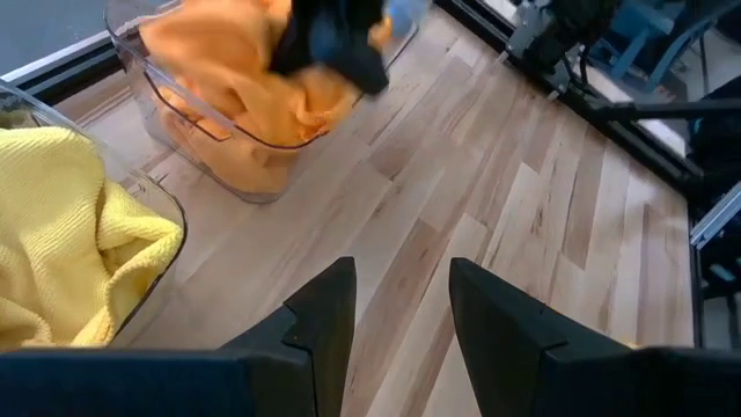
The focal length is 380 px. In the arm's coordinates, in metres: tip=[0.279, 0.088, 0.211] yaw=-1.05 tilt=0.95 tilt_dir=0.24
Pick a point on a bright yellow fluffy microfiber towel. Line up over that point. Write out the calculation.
Bright yellow fluffy microfiber towel: pixel (88, 247)
Where the gripper would land: (284, 379)
Error right in the picture ≈ -0.132 m
Error up in the picture ≈ 0.054 m
Picture right, in the arm's axes = (cos(yaw), sin(yaw)) = (cos(-1.05), sin(-1.05)) = (0.498, -0.867)
Picture up, in the arm's axes = (-sin(yaw), cos(yaw)) = (0.867, 0.498)
Move = error right × picture right + error up × picture up = -0.132 × (0.498, -0.867) + 0.054 × (0.867, 0.498) = (-0.019, 0.141) m
New position = tip + move = (0.279, 0.088) + (-0.019, 0.141) = (0.260, 0.229) m
Length of the move = √((-0.019)² + 0.141²) = 0.142 m
Lined up before moving (within 0.02 m)? 0.142 ≥ 0.02, so no
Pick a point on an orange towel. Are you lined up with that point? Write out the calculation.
Orange towel: pixel (212, 41)
Where the gripper would land: (284, 379)
Error right in the picture ≈ -0.098 m
Error up in the picture ≈ 0.214 m
Picture right, in the arm's axes = (cos(yaw), sin(yaw)) = (cos(-1.05), sin(-1.05)) = (0.498, -0.867)
Picture up, in the arm's axes = (-sin(yaw), cos(yaw)) = (0.867, 0.498)
Move = error right × picture right + error up × picture up = -0.098 × (0.498, -0.867) + 0.214 × (0.867, 0.498) = (0.137, 0.192) m
New position = tip + move = (0.279, 0.088) + (0.137, 0.192) = (0.416, 0.280) m
Length of the move = √(0.137² + 0.192²) = 0.236 m
Lined up (within 0.02 m)? 0.236 ≥ 0.02, so no
